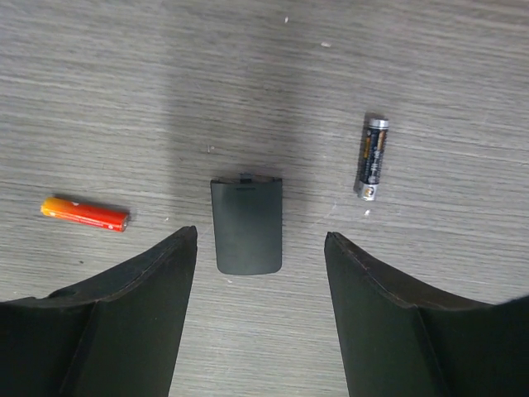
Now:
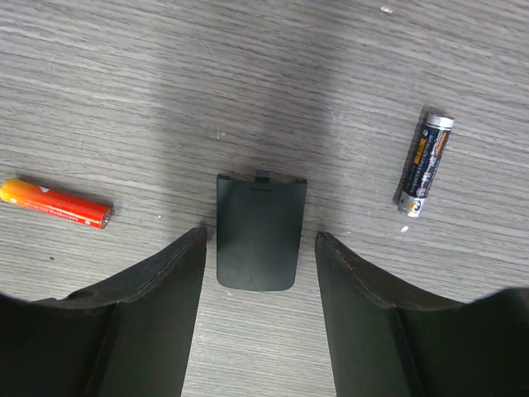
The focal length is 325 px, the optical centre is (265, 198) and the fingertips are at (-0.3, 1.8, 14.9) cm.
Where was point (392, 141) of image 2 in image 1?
[345, 141]
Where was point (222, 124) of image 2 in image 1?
[211, 140]
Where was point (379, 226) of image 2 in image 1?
[346, 212]
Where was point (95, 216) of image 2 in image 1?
[116, 221]
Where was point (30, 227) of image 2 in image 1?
[64, 236]
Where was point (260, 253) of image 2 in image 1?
[250, 243]
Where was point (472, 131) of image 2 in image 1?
[407, 129]
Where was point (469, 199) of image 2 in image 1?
[416, 183]
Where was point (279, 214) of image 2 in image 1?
[262, 208]
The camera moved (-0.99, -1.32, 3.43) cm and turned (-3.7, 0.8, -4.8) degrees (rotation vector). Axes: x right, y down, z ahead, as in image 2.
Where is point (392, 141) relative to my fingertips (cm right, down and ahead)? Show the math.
In image 1: (345, 141)
Lens distortion: small
Without the rotation = (345, 141) rotated by (3.7, -0.8, 4.8) degrees = (347, 126)
Disparity in x = 347 - 392 = -45 px
Pixels from centre = 347 - 265 = 82 px
Depth = (focal length × move right - pixels from centre × move ahead) / disparity = (325 × (-0.99) - 82 × 3.43) / (-45) = (-321.75 - 281.26) / (-45) = -603.01 / (-45) = 13.4 cm
Right of the camera = (x - centre x) × depth / focal length = (392 - 265) × 13.4 / 325 = 5.2 cm
Down from the camera = (y - centre y) × depth / focal length = (141 - 198) × 13.4 / 325 = -2.4 cm
From the fingertips = (right, down, depth) - fingertips = (5.2, -2.4, 13.4) - (-0.3, 1.8, 14.9) = (5.5, -4.2, -1.5) cm
If I closed now, would that point be between the fingertips? no
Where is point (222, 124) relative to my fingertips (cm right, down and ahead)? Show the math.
In image 1: (211, 140)
Lens distortion: small
Without the rotation = (211, 140) rotated by (3.7, -0.8, 4.8) degrees = (212, 113)
Disparity in y = 113 - 124 = -11 px
Pixels from centre = 113 - 198 = -85 px
Depth = (focal length × move down - pixels from centre × move ahead) / disparity = (325 × (-1.32) - (-85) × 3.43) / (-11) = (-429 - (-291.55)) / (-11) = -137.45 / (-11) = 12.5 cm
Right of the camera = (x - centre x) × depth / focal length = (222 - 265) × 12.5 / 325 = -1.7 cm
Down from the camera = (y - centre y) × depth / focal length = (124 - 198) × 12.5 / 325 = -2.8 cm
From the fingertips = (right, down, depth) - fingertips = (-1.7, -2.8, 12.5) - (-0.3, 1.8, 14.9) = (-1.4, -4.6, -2.4) cm
If I closed now, would that point be between the fingertips? no
